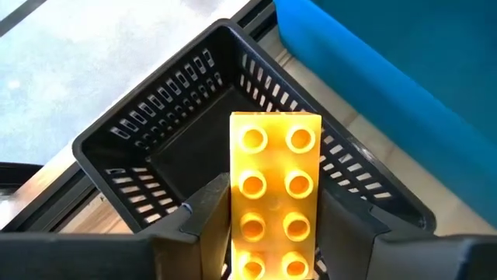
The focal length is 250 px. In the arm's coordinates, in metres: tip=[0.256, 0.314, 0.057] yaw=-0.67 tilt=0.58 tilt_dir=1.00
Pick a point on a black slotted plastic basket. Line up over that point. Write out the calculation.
Black slotted plastic basket: at (155, 148)
Going straight down, the gripper lands at: (273, 186)
Gap right in the image ≈ -0.080 m
Gap up in the image ≈ 0.030 m
Image right, in the arm's axes = (cos(yaw), sin(yaw)) = (cos(-0.67), sin(-0.67)) = (0.784, -0.621)
Image up, in the arm's axes = (-sin(yaw), cos(yaw)) = (0.621, 0.784)
Move = gap right × image right + gap up × image up = -0.080 × (0.784, -0.621) + 0.030 × (0.621, 0.784) = (-0.044, 0.073) m
Target = tip + move = (0.256, 0.314) + (-0.044, 0.073) = (0.212, 0.387) m
Distance to move = √((-0.044)² + 0.073²) = 0.085 m
Lined up before moving (within 0.02 m)? 0.085 ≥ 0.02, so no
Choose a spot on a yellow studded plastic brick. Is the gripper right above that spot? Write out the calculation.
Yellow studded plastic brick: at (276, 194)
Going straight down, the gripper lands at: (273, 186)
Gap right in the image ≈ 0.000 m
Gap up in the image ≈ -0.004 m
Image right, in the arm's axes = (cos(yaw), sin(yaw)) = (cos(-0.67), sin(-0.67)) = (0.784, -0.621)
Image up, in the arm's axes = (-sin(yaw), cos(yaw)) = (0.621, 0.784)
Move = gap right × image right + gap up × image up = 0.000 × (0.784, -0.621) + (-0.004) × (0.621, 0.784) = (-0.002, -0.003) m
Target = tip + move = (0.256, 0.314) + (-0.002, -0.003) = (0.254, 0.311) m
Distance to move = √((-0.002)² + (-0.003)²) = 0.004 m
Lined up (within 0.02 m)? 0.004 < 0.02, so yes
